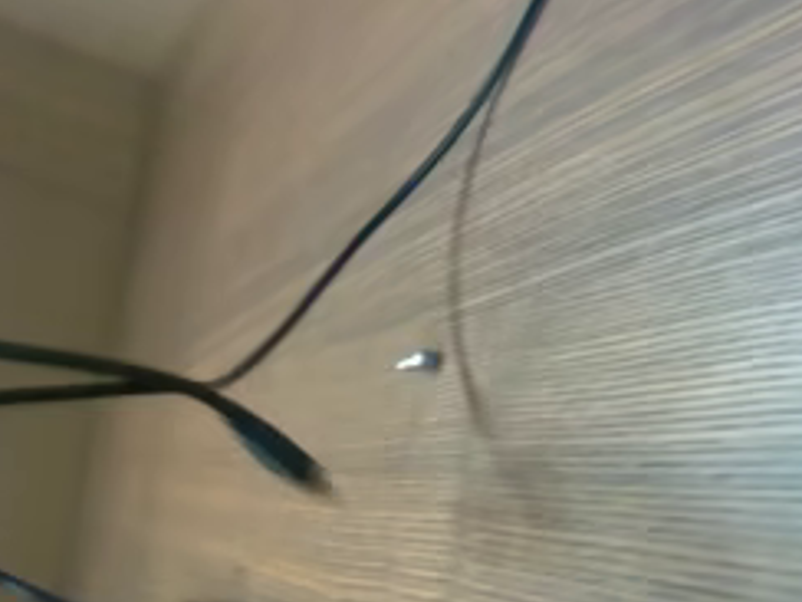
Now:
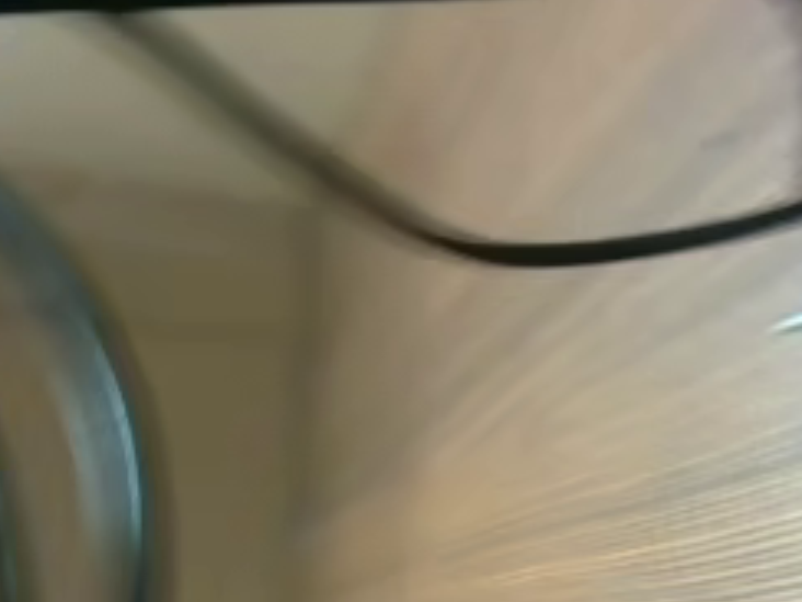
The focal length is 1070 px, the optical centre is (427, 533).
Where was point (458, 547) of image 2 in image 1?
[197, 456]
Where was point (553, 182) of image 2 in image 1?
[313, 161]
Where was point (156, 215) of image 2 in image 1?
[6, 55]
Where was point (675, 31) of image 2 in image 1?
[403, 73]
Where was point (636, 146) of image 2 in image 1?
[363, 160]
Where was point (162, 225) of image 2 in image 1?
[11, 67]
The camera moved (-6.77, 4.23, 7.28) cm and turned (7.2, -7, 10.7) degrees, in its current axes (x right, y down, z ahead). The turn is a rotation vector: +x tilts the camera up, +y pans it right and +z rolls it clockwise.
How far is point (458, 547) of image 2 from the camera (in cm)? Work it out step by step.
Match in image 1: (197, 456)
Lens distortion: small
Without the rotation = (197, 456) rotated by (-7.2, 7, -10.7) degrees = (333, 621)
Disparity in x = 333 − 458 = -125 px
Pixels from centre = 333 − 427 = -94 px
Depth = (focal length × move right − pixels from centre × move ahead) ÷ disparity = (1070 × (-6.77) − (-94) × 7.28) ÷ (-125) = (-7243.9 − (-684.32)) ÷ (-125) = -6559.58 ÷ (-125) = 52.5 cm
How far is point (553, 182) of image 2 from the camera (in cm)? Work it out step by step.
Match in image 1: (313, 161)
Lens distortion: small
Without the rotation = (313, 161) rotated by (-7.2, 7, -10.7) degrees = (393, 322)
Disparity in x = 393 − 553 = -160 px
Pixels from centre = 393 − 427 = -34 px
Depth = (focal length × move right − pixels from centre × move ahead) ÷ disparity = (1070 × (-6.77) − (-34) × 7.28) ÷ (-160) = (-7243.9 − (-247.52)) ÷ (-160) = -6996.38 ÷ (-160) = 43.7 cm
